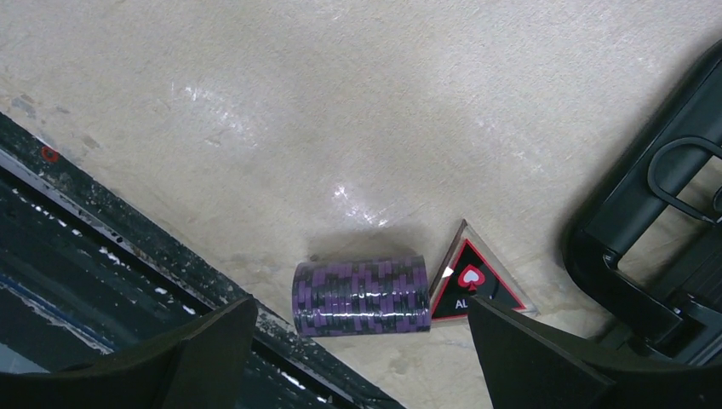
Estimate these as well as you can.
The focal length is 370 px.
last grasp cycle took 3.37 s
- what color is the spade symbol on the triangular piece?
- white or pale pink
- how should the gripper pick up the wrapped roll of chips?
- squeeze gently across its sides
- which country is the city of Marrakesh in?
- Marrakesh is in Morocco.
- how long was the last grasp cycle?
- The last grasp cycle took 3.37 s.
- Is the distance from the camera to the black-red triangular token @ (472, 285) smaller than the distance from the camera to the case handle @ (681, 169)? Return JSON.
- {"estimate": false}
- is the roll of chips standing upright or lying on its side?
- lying on its side
